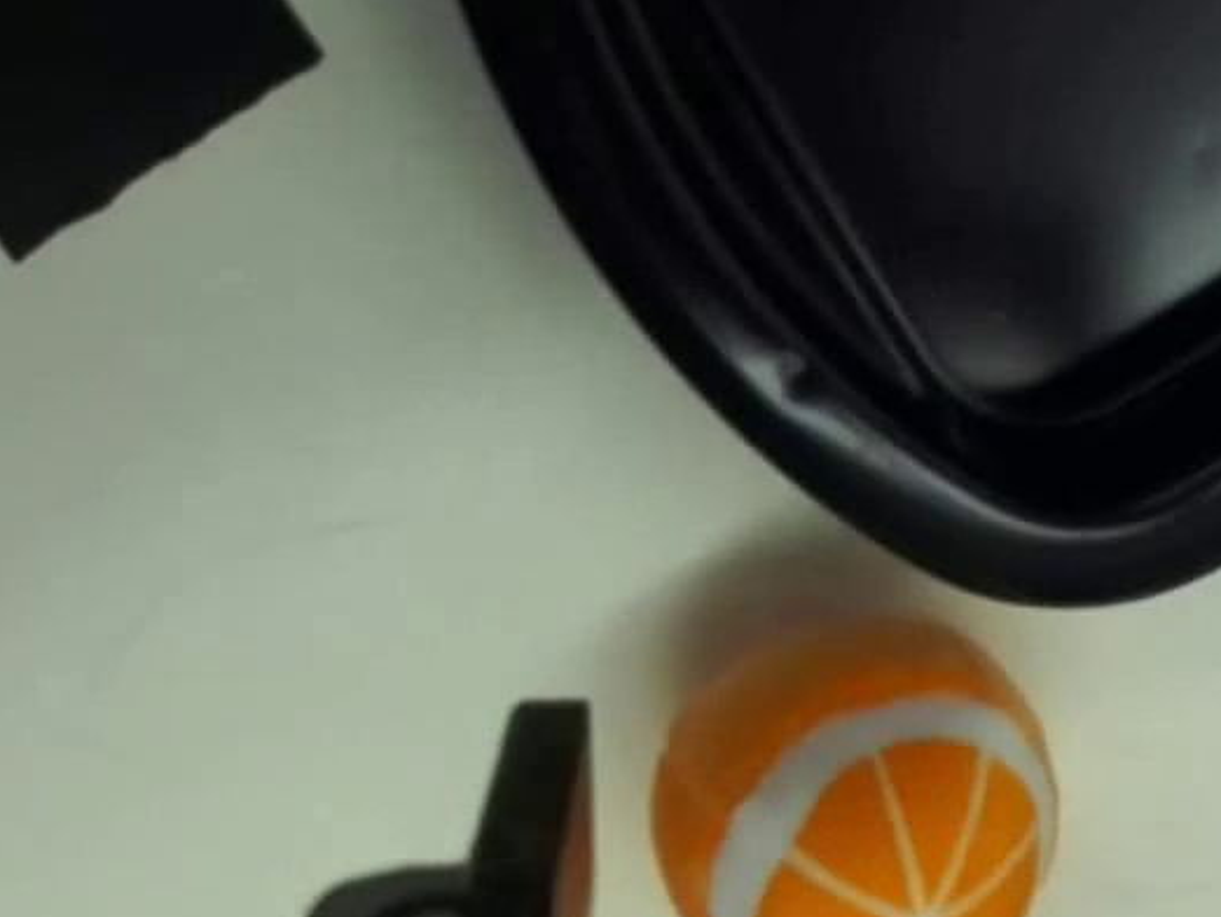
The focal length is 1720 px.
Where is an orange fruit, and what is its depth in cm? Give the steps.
Pixel: (857, 794)
Edges: (666, 876), (1050, 773)
Apparent size = √((1050 - 666)² + (876 - 773)²) = 398 px
Actual size ≈ 5.2 cm
Depth = focal length × actual size / apparent size = 1720 × 5.2 / 398 = 22.5 cm
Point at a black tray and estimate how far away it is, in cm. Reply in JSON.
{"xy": [1137, 92], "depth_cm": 22.6}
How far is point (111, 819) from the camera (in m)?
0.26
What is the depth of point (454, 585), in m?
0.25
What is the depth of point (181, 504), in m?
0.24
